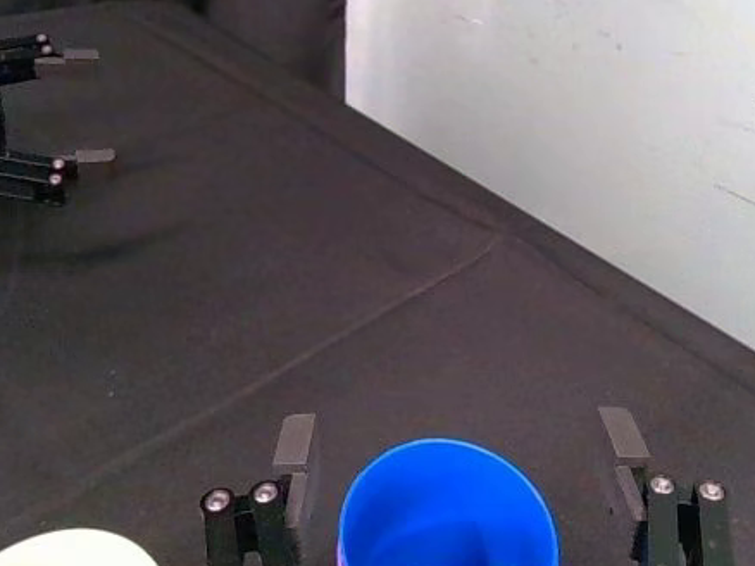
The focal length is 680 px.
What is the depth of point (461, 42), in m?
0.86
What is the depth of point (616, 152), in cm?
73.7
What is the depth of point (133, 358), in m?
0.36
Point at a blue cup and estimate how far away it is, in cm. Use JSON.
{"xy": [438, 506], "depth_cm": 24.5}
